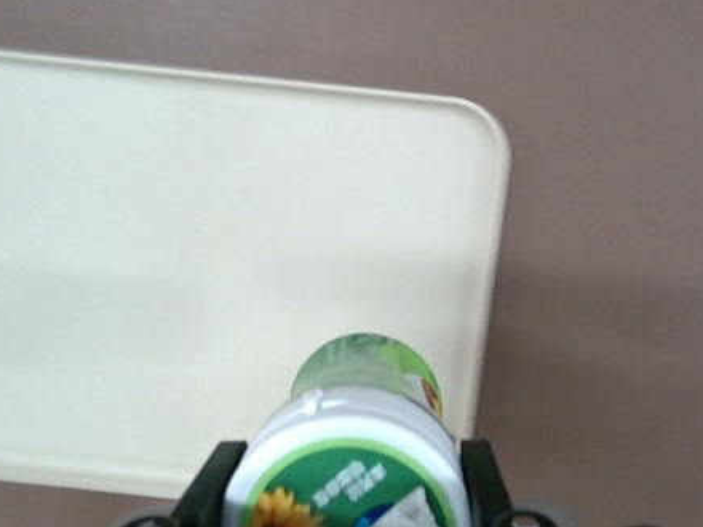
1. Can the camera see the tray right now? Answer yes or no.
Yes
